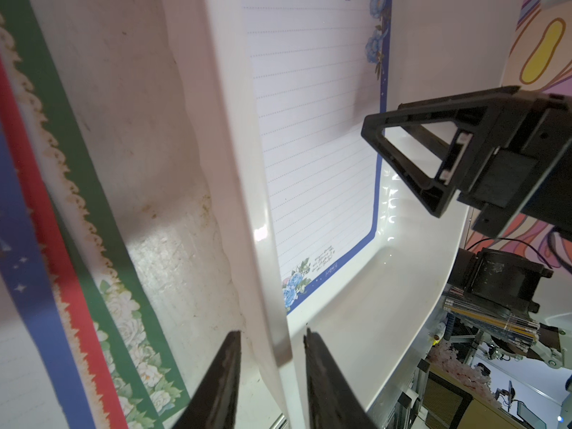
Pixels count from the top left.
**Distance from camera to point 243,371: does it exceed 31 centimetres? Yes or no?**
no

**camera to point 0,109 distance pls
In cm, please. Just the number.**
6.9

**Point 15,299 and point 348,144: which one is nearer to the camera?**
point 15,299

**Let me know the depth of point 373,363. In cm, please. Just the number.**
22.3

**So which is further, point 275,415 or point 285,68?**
point 275,415

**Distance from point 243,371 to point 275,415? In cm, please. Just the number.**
9.7

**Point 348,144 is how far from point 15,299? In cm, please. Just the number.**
21.0

